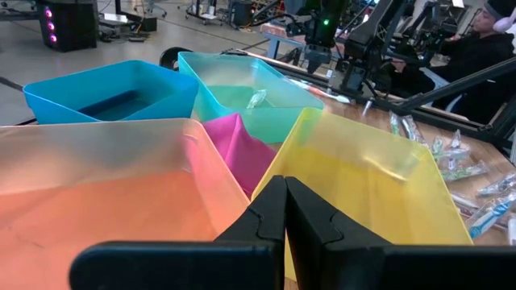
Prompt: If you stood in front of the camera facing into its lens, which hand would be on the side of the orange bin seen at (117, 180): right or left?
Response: right

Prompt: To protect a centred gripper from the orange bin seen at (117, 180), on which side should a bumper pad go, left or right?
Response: left

